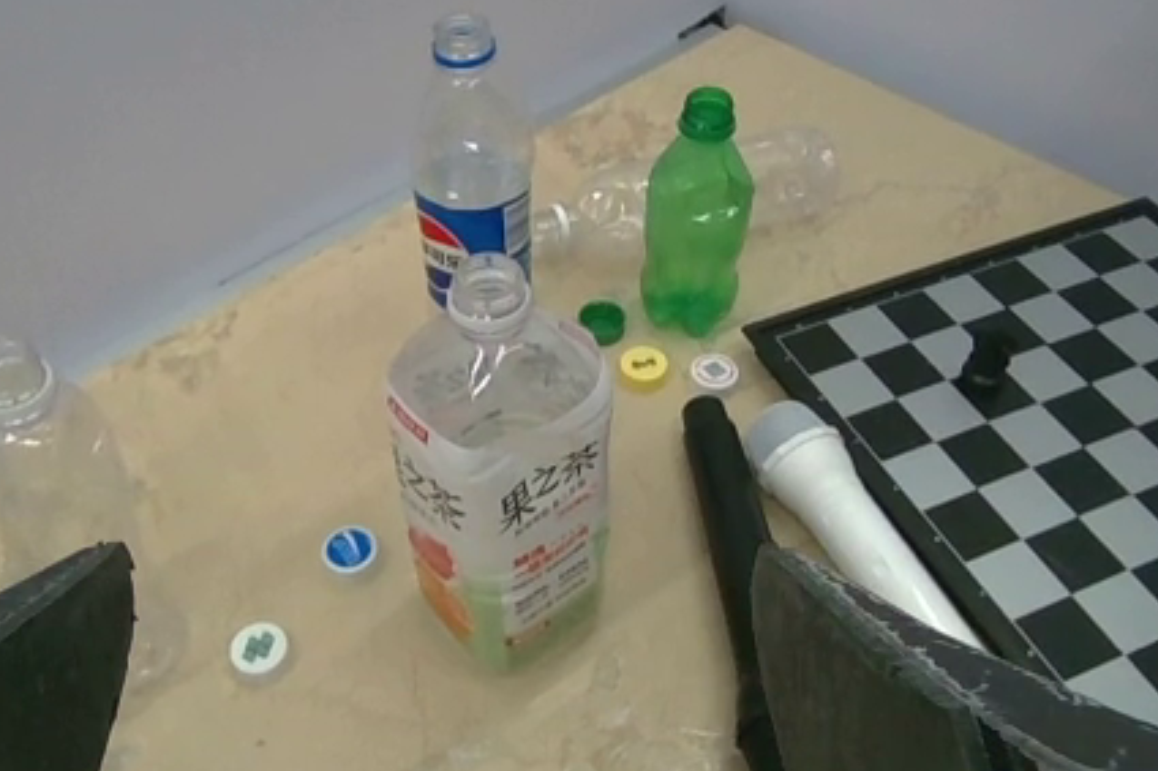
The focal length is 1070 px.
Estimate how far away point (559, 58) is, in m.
0.869
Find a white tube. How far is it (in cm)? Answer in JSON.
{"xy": [802, 467], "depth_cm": 55.2}
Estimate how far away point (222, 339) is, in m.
0.698
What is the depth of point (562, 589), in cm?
49.0
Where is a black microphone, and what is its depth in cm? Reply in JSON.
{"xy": [737, 529], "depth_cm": 53.5}
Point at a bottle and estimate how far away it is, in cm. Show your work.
Position in the image: (499, 388)
Endpoints: (396, 461), (606, 461)
Size in the image = 606 − 396 = 210 px
True size ≈ 8.6 cm
Depth = focal length × true size ÷ size in the image = 1070 × 8.6 ÷ 210 = 43.8 cm
